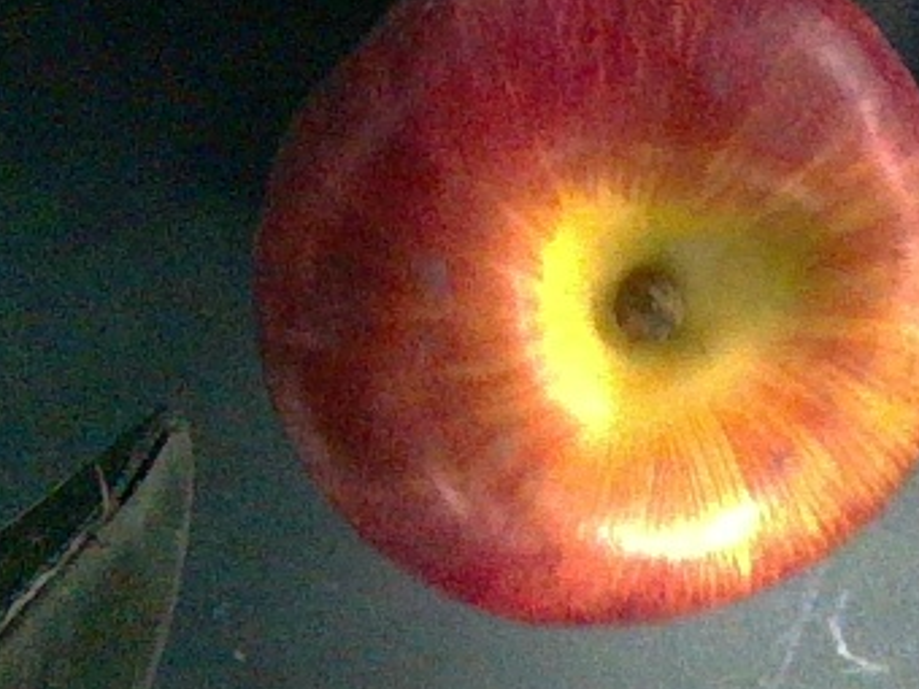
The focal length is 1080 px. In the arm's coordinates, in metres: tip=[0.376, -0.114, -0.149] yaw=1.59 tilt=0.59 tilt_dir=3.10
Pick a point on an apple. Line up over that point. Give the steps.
Apple: at (614, 276)
Where the gripper would land: (625, 452)
Gap right in the image ≈ -0.001 m
Gap up in the image ≈ 0.017 m
Image right, in the arm's axes = (cos(yaw), sin(yaw)) = (cos(1.59), sin(1.59)) = (-0.019, 1.000)
Image up, in the arm's axes = (-sin(yaw), cos(yaw)) = (-1.000, -0.019)
Move = gap right × image right + gap up × image up = -0.001 × (-0.019, 1.000) + 0.017 × (-1.000, -0.019) = (-0.017, -0.001) m
Goal = tip + move = (0.376, -0.114) + (-0.017, -0.001) = (0.359, -0.115) m
Distance to move = √((-0.017)² + (-0.001)²) = 0.017 m
Already lined up (within 0.02 m)? 0.017 < 0.02, so yes
